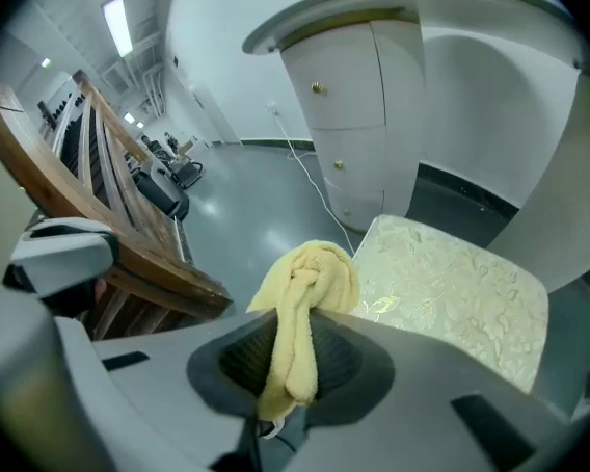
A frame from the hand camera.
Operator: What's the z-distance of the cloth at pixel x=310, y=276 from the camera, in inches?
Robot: approximately 4.0 in
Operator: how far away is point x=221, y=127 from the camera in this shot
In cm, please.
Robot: approximately 229.6 cm
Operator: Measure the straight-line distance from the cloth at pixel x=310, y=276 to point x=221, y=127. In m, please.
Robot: approximately 3.216 m
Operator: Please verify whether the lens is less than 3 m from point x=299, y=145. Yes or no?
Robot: yes
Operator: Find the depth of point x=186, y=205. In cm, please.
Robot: approximately 158.9 cm
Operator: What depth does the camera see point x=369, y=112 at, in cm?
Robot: approximately 28.2 cm
